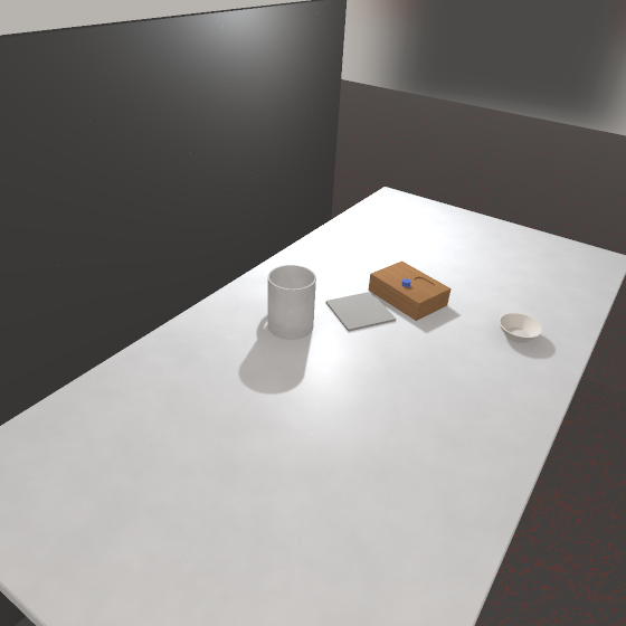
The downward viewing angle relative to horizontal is 35 degrees.
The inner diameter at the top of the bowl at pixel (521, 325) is 7.5 cm.
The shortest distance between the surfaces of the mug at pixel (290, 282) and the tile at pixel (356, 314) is 5.3 cm.
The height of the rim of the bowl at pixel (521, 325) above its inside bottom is 2.3 cm.
